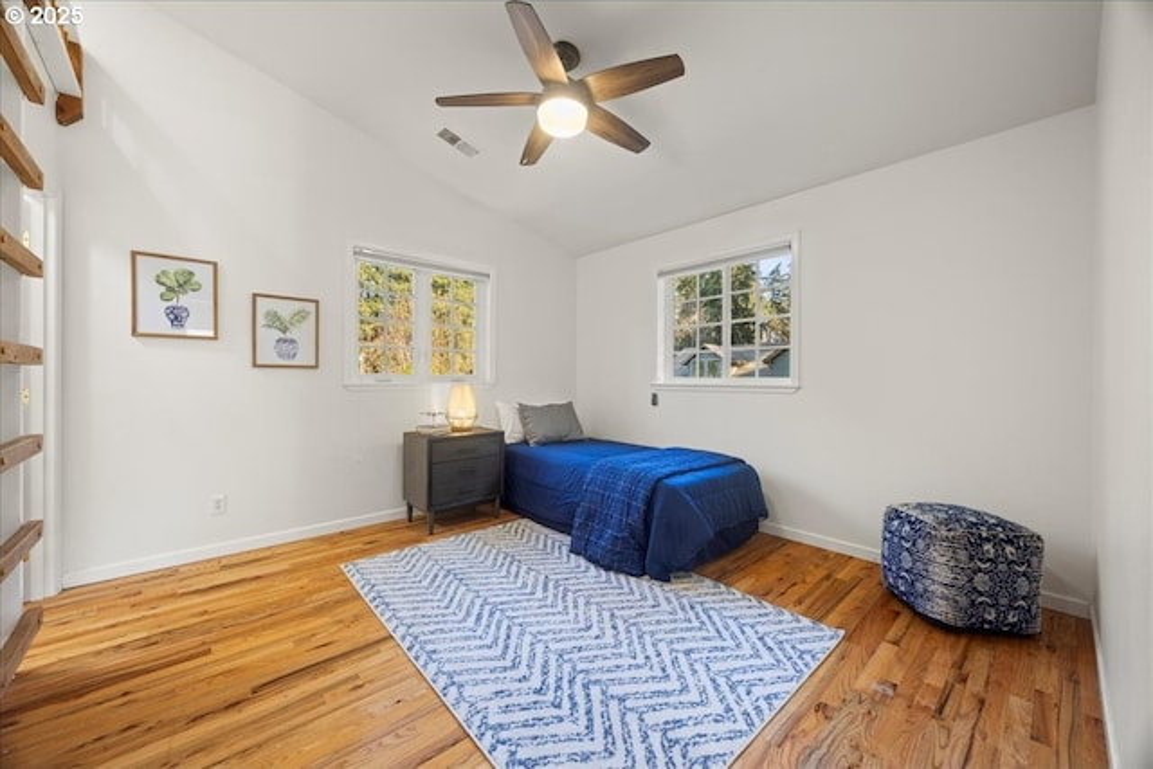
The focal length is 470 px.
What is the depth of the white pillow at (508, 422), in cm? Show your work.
Opposite edges: (505, 401), (515, 443)
Physical size ≈ 39.0 cm
Size in the image = √((515 − 505)² + (443 − 401)²) = 43 px
Distance = focal length × physical size / size in the image = 470 × 39.0 / 43 = 426.3 cm
